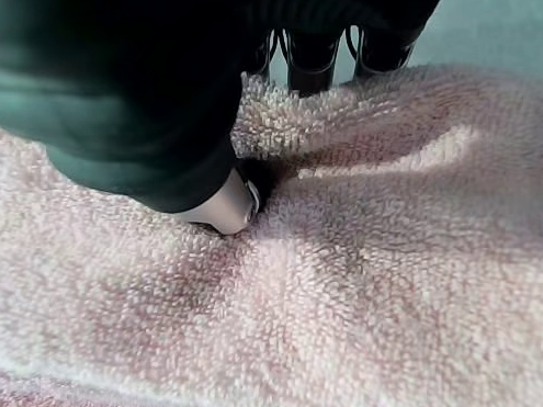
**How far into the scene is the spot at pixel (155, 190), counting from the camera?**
Roughly 7.5 cm from the viewpoint.

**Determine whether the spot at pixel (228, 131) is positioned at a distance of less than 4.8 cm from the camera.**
no

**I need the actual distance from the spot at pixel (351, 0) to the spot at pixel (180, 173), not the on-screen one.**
My estimate is 5.1 cm.

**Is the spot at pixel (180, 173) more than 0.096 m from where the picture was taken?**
no

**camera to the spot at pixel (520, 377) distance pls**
The camera is 10.2 cm from the spot at pixel (520, 377).

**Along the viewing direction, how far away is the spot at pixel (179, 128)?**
The camera is 6.4 cm from the spot at pixel (179, 128).

